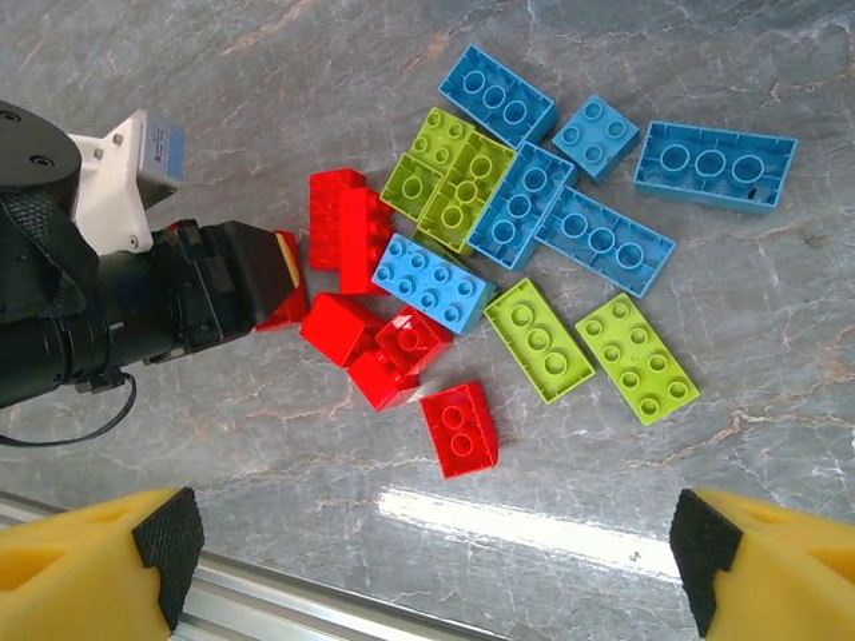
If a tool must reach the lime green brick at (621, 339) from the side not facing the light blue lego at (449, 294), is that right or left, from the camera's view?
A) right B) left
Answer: A
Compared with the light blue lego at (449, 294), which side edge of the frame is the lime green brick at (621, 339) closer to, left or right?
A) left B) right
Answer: B
